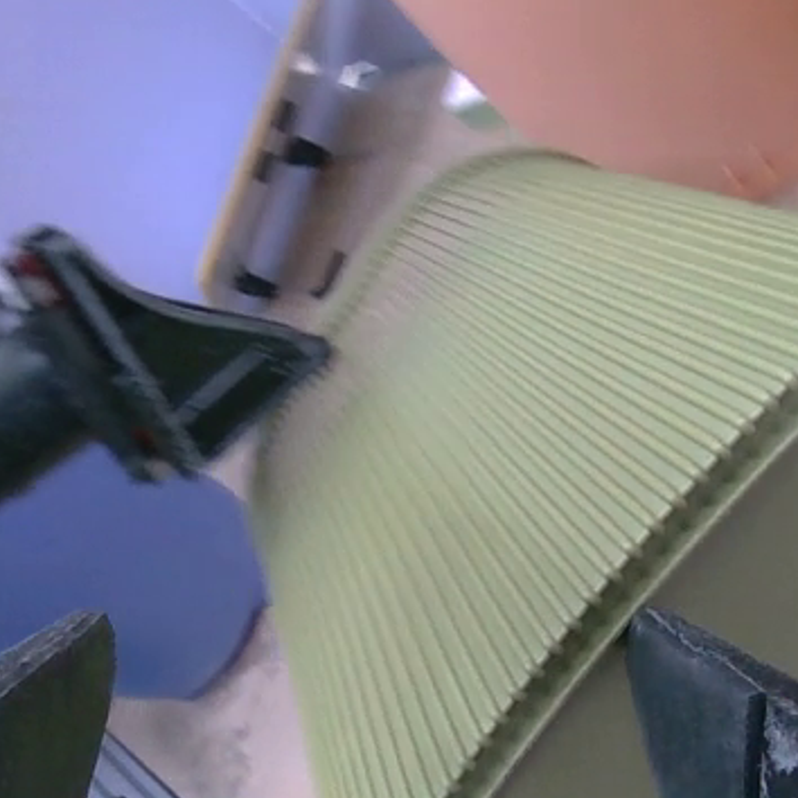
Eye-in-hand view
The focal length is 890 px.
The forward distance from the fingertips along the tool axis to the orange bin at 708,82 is 14.8 inches.
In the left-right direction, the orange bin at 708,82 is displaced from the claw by 6.8 inches to the right.
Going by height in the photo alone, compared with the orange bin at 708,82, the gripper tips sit lower.
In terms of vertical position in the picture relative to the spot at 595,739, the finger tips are further up.
